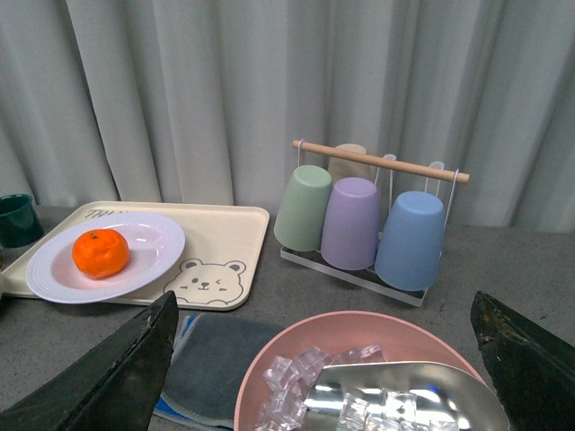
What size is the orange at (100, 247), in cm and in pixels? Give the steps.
Physical span ≈ 7.1 cm
Endpoints: (100, 229), (100, 277)
Apparent span = 277 − 229 = 48 px
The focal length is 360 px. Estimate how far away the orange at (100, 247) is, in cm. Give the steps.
Distance = focal length × physical span ÷ apparent span = 360 × 7.1 ÷ 48 = 53.2 cm
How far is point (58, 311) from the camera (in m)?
0.492
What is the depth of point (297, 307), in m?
0.490
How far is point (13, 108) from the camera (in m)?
0.647
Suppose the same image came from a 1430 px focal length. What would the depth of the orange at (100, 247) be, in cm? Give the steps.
Distance = focal length × physical span ÷ apparent span = 1430 × 7.1 ÷ 48 = 211.5 cm
